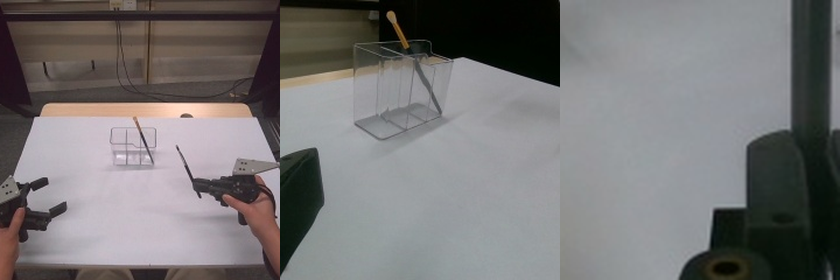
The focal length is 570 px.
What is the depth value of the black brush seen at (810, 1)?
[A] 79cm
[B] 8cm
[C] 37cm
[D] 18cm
B
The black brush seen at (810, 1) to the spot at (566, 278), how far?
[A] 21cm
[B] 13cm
A
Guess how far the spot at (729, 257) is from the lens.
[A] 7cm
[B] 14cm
A
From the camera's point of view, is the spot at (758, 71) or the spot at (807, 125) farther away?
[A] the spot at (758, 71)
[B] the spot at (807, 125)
A
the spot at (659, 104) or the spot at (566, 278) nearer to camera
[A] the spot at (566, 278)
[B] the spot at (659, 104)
A
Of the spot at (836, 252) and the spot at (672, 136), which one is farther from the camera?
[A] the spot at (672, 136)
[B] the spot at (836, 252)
A
